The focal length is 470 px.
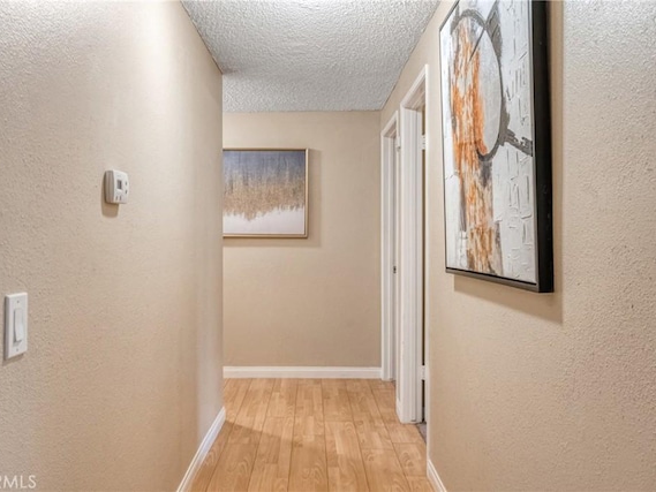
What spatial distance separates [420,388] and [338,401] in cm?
67

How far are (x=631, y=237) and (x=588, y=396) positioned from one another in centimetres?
36

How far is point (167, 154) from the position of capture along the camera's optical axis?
193cm

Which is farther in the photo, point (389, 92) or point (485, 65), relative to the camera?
point (389, 92)

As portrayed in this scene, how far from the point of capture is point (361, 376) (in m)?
4.04

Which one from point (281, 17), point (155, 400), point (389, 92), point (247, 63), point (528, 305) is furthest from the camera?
point (389, 92)

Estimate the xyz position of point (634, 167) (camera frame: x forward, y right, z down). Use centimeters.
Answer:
(86, 55, -14)

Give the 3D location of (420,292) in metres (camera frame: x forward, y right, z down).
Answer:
(3.04, 0.59, 0.30)

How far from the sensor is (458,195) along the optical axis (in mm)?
1766

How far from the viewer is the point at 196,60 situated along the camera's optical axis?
239 cm

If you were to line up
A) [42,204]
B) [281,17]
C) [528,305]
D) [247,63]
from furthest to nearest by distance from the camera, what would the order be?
[247,63], [281,17], [528,305], [42,204]

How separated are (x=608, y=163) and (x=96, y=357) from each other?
1.33m

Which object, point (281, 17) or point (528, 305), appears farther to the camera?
point (281, 17)

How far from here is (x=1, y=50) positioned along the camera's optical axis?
2.85 feet

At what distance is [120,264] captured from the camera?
57.4 inches

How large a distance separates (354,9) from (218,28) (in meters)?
0.70

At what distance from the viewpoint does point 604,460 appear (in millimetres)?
955

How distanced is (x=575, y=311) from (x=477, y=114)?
29.3 inches

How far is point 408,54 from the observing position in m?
2.75

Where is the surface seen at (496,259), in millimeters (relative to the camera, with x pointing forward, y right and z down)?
(1424, 506, 42)

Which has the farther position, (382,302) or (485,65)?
(382,302)

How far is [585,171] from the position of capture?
102cm

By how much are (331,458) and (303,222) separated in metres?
1.97
